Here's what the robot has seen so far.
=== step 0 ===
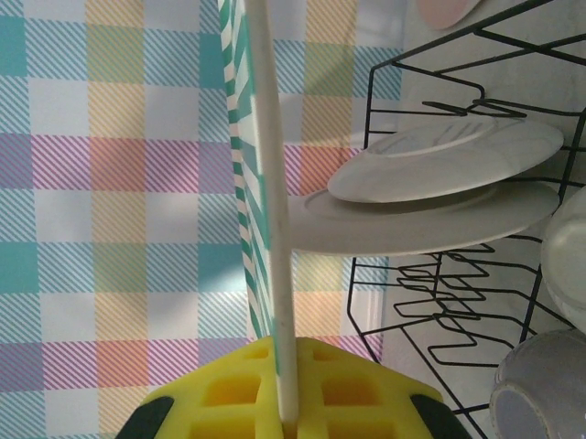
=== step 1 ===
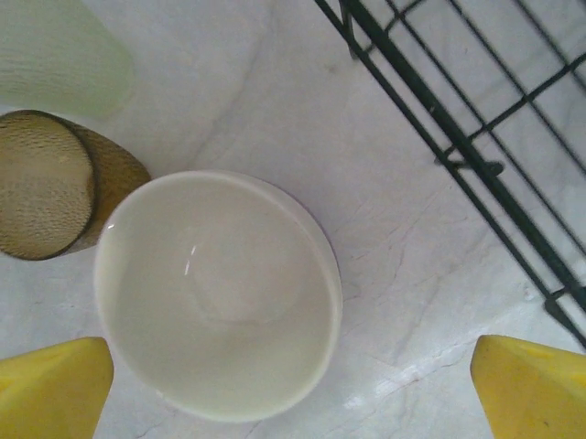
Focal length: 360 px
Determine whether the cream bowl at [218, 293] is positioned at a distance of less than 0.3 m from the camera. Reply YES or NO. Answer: YES
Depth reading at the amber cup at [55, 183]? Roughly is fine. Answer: 0.22 m
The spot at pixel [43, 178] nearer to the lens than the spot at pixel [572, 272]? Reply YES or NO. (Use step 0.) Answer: NO
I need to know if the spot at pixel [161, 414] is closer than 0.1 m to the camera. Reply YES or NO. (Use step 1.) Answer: NO
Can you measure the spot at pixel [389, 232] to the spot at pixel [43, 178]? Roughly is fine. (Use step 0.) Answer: 0.58 m
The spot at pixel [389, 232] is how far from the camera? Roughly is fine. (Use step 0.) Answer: 0.24 m
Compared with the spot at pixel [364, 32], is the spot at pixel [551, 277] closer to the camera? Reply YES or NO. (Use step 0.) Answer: YES
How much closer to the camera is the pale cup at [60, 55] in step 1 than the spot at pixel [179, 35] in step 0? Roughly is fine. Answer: 0.41 m
